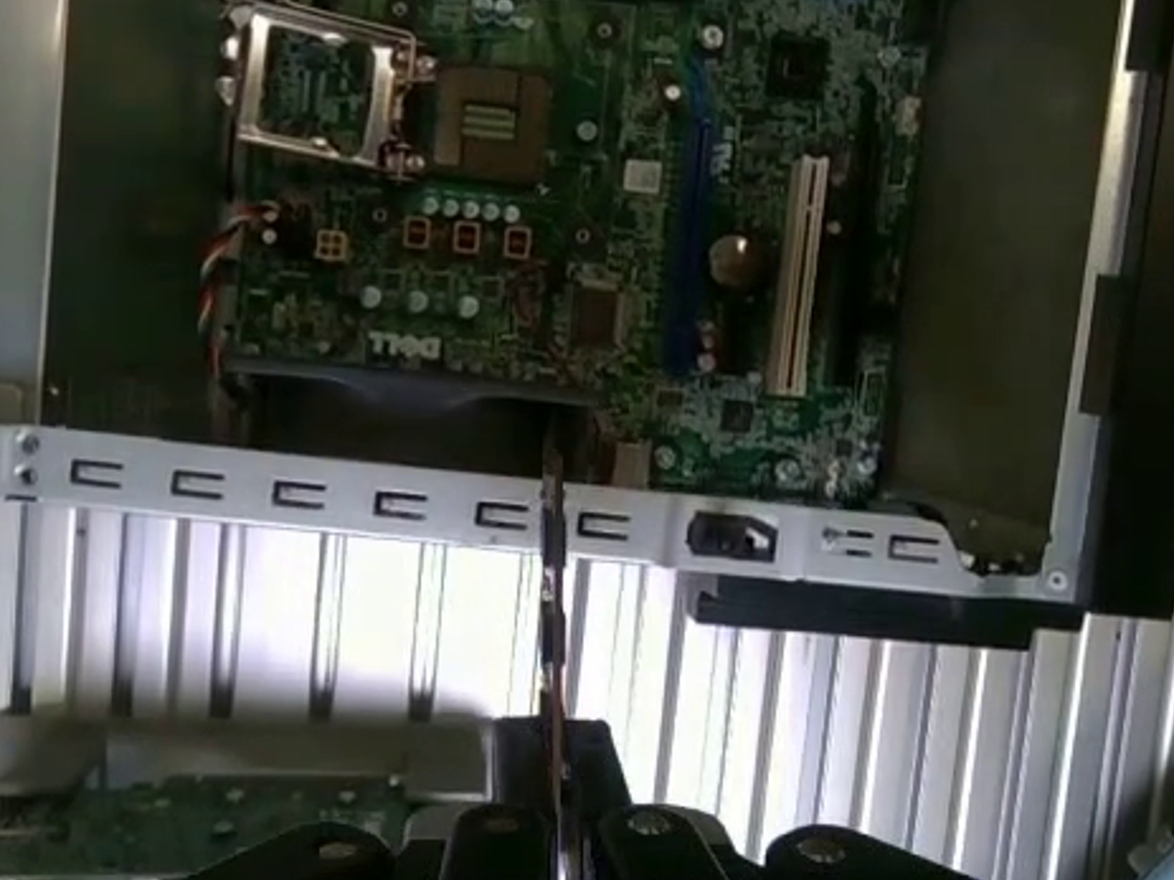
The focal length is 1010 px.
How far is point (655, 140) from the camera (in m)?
0.367
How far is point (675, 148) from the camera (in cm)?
36.7
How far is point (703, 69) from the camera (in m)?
0.365
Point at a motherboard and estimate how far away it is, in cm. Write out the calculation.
Position in the image: (574, 87)
Edge pixels: (234, 106), (913, 170)
Span in the image = √((913 - 234)² + (170 - 106)²) = 682 px
Physical span ≈ 24.6 cm
Distance from the camera = focal length · physical span / span in the image = 1010 · 24.6 / 682 = 36.4 cm
